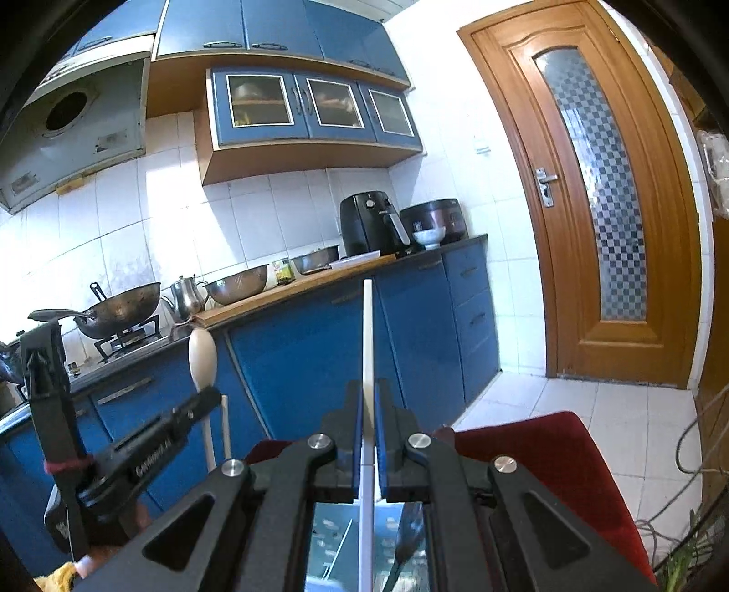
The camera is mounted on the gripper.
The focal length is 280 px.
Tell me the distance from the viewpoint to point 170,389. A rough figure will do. 19 in
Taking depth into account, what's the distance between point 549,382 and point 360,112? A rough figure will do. 65 in
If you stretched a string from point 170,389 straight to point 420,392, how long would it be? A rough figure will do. 33 in
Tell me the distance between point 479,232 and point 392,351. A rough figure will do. 34 in
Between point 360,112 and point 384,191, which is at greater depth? point 384,191
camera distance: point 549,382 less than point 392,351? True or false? false
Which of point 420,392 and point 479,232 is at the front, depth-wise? point 420,392
